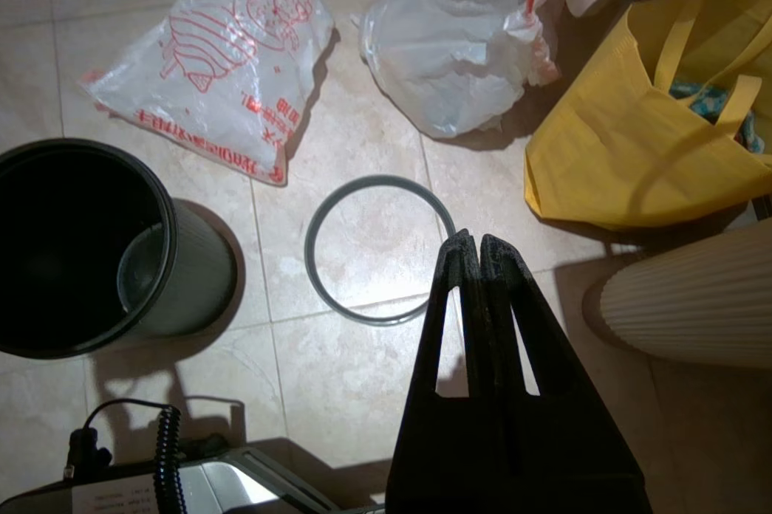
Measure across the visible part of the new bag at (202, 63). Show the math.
True size ≈ 28.1 cm
Edges: (135, 42), (309, 97)
Size in pixels = √((309 - 135)² + (97 - 42)²) = 182 px
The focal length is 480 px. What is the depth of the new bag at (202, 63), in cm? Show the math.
Distance from the camera = focal length · true size / size in pixels = 480 · 28.1 / 182 = 74.1 cm
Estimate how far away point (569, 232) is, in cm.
83.1
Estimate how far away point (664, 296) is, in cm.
55.5
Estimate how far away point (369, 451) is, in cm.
75.7
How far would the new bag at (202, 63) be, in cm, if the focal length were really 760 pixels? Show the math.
Distance from the camera = focal length · true size / size in pixels = 760 · 28.1 / 182 = 117.3 cm
